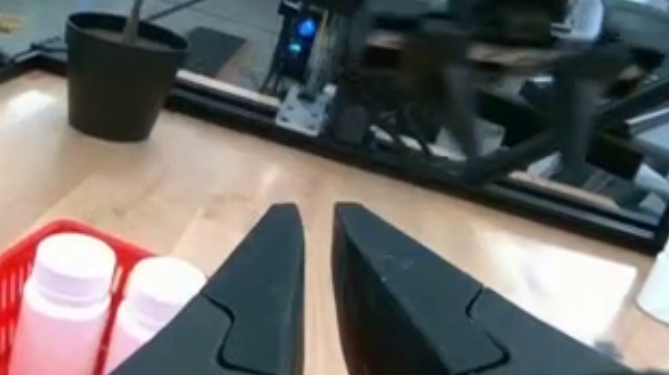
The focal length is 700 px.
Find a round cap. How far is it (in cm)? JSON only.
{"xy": [73, 266], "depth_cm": 30.4}
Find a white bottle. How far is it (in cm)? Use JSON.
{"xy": [63, 313], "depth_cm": 29.5}
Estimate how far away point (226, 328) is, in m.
0.066
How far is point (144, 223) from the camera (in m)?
0.526
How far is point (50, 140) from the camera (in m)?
0.628
